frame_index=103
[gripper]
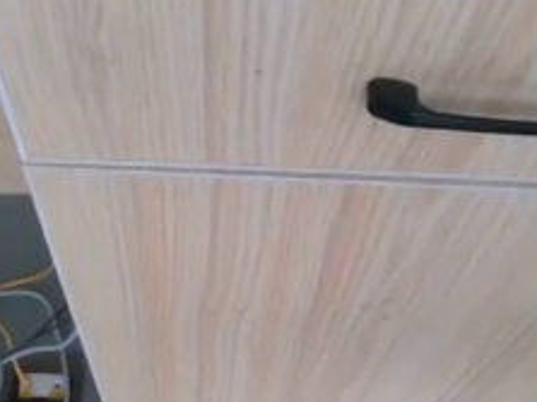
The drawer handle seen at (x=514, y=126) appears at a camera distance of 35.1 cm.
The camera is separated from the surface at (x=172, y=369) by 63.6 cm.
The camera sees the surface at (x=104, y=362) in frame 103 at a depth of 61.9 cm.
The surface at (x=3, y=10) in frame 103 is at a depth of 31.0 cm.
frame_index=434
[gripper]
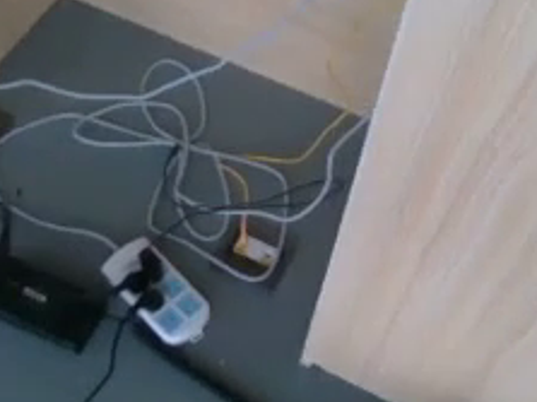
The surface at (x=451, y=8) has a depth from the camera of 55.2 cm.
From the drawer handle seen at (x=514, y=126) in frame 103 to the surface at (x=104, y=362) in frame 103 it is 38.7 cm.
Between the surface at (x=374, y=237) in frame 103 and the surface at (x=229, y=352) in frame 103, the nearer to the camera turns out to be the surface at (x=374, y=237) in frame 103.
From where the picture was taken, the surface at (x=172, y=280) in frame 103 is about 50.4 cm away.
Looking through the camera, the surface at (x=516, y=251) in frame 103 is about 47.6 cm away.
